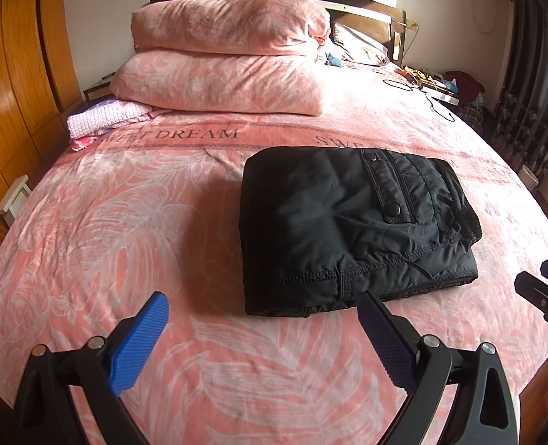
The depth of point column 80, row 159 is 17.5 inches.
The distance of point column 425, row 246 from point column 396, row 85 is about 47.5 inches.
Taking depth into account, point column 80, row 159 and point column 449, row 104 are 91.3 inches apart.
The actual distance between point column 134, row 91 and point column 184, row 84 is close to 6.4 inches.
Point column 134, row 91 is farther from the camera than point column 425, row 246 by 11.1 inches.
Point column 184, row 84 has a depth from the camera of 20.0 inches.
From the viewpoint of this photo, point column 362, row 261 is 8.5 inches away.
